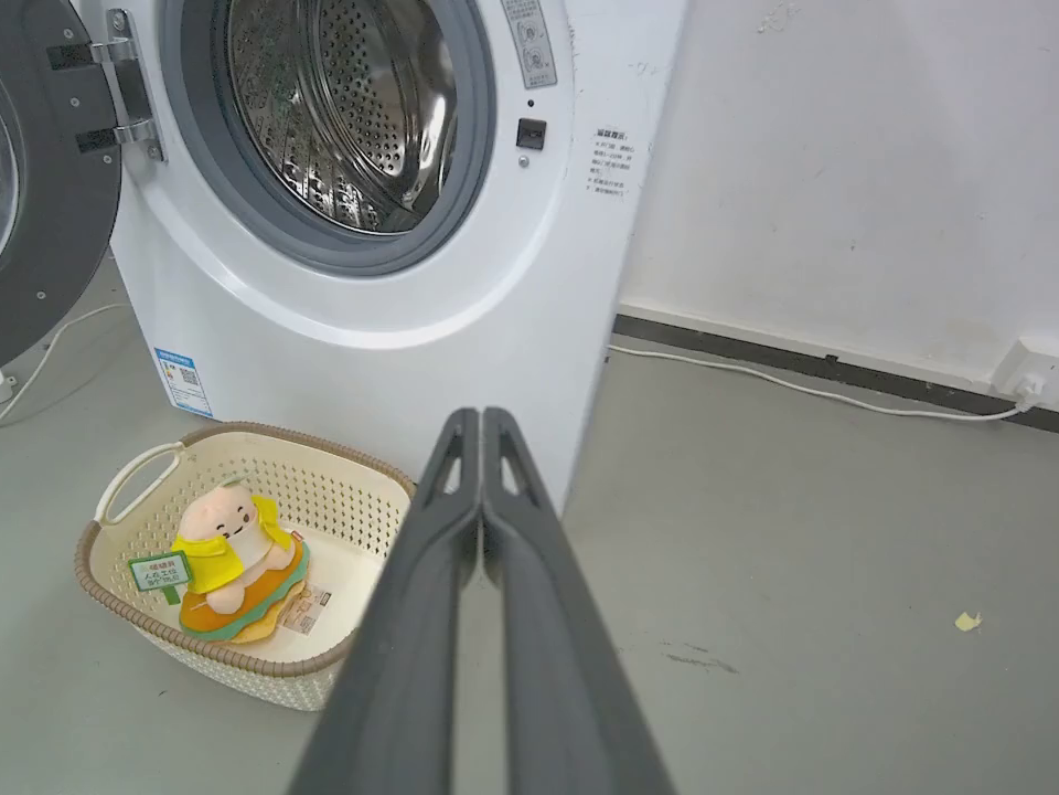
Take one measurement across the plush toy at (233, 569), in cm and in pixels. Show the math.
Real size ≈ 13.6 cm
Endpoints: (176, 534), (287, 602)
Apparent size = sqrt((287 - 176)^2 + (602 - 534)^2) = 130 px
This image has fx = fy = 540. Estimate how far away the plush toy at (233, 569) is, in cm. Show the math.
Distance from the camera = focal length * real size / apparent size = 540 * 13.6 / 130 = 56.5 cm
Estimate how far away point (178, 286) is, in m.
0.66
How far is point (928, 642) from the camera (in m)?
0.61
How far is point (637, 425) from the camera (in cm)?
89.3
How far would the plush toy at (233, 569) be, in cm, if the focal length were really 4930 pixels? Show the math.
Distance from the camera = focal length * real size / apparent size = 4930 * 13.6 / 130 = 515.8 cm
